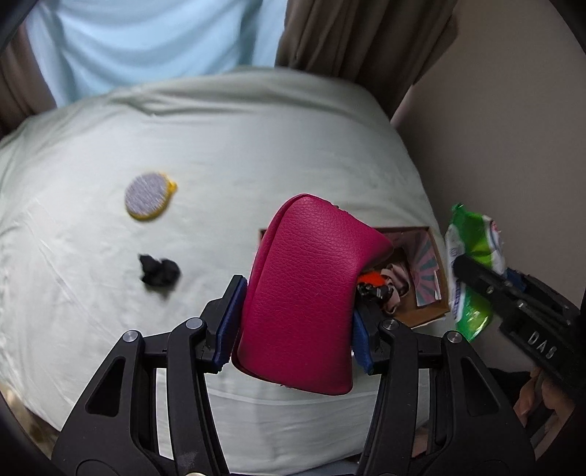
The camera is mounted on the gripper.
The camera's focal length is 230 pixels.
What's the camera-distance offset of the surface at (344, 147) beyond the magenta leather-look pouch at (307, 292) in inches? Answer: Around 17.4 inches
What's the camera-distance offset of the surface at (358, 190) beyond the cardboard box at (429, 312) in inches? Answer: Around 6.5 inches
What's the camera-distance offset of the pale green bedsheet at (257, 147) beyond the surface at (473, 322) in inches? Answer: Around 15.2 inches
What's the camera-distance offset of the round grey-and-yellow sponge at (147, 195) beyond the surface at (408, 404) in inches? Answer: Around 13.0 inches
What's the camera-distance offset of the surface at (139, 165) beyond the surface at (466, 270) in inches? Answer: Around 11.7 inches
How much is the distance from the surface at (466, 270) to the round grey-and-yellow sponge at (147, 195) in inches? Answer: Around 18.9 inches
